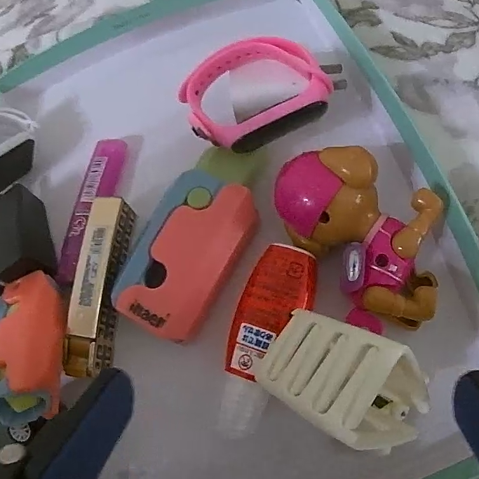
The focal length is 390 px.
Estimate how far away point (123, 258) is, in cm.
16.8
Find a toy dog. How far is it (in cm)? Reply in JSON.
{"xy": [359, 229], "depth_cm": 14.3}
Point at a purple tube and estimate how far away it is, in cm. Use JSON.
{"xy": [106, 168], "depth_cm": 18.2}
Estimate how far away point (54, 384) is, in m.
0.121
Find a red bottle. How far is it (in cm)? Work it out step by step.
Location: (274, 305)
Edge pixels: (239, 377), (301, 249)
Size in pixels = sqrt((301 - 239)^2 + (377 - 249)^2) = 142 px
Physical size: about 5.3 cm
Depth = focal length * physical size / size in pixels = 390 * 5.3 / 142 = 14.6 cm
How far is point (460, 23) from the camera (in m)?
0.219
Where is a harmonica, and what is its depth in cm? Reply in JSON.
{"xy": [99, 286], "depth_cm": 15.0}
